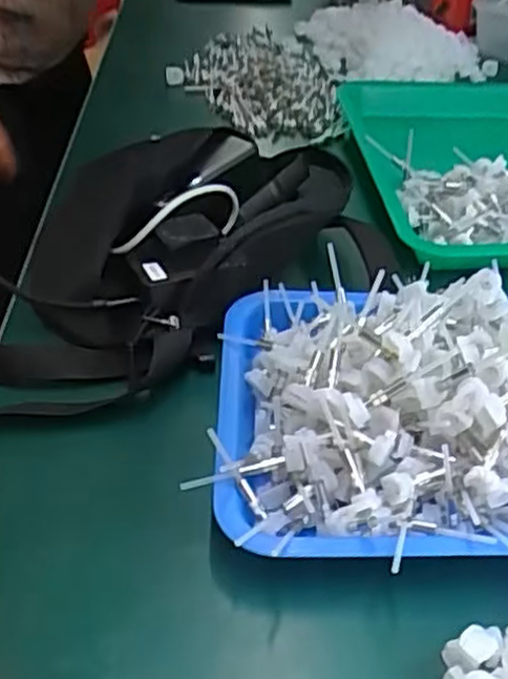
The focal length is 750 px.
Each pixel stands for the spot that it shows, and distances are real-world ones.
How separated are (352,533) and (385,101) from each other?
1.926 feet

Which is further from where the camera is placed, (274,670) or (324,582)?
(324,582)

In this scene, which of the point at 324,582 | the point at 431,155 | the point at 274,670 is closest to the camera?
the point at 274,670

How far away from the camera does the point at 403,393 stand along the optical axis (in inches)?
15.50

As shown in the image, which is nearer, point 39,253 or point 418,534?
point 418,534

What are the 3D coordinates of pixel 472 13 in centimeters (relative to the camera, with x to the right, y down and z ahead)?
(28.3, -41.4, 99.2)

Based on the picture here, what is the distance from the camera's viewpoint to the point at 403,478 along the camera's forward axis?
1.256 feet

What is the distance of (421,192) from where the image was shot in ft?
2.14

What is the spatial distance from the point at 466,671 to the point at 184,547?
0.16 metres

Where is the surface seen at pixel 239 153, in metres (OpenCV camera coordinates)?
(-0.009, -0.151, 0.653)

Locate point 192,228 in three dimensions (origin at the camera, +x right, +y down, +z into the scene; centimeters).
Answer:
(-4.3, -7.9, 57.1)

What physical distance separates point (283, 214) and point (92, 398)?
183 mm

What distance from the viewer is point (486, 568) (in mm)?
388

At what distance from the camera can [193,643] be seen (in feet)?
1.20

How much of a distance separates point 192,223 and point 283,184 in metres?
0.10

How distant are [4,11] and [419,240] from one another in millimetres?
434

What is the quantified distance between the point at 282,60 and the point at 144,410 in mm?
571

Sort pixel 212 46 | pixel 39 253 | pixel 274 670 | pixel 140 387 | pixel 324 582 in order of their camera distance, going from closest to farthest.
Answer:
pixel 274 670 < pixel 324 582 < pixel 140 387 < pixel 39 253 < pixel 212 46

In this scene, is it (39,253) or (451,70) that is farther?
(451,70)

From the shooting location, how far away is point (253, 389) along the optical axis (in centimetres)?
48.3

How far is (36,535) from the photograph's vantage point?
41.8 cm

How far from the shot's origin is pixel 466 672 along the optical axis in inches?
13.07

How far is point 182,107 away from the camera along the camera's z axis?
2.859 ft
